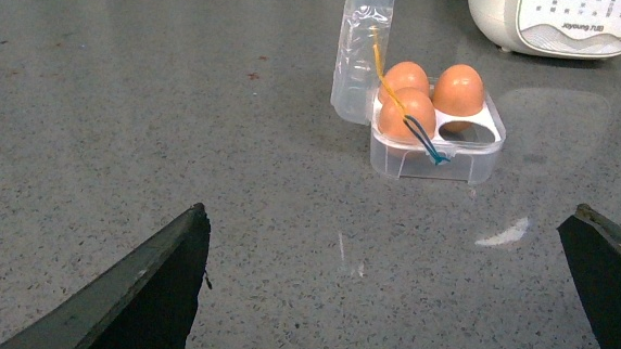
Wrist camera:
Query: Are my finger tips less than 6.6 inches off from the egg near [459, 90]?
Result: no
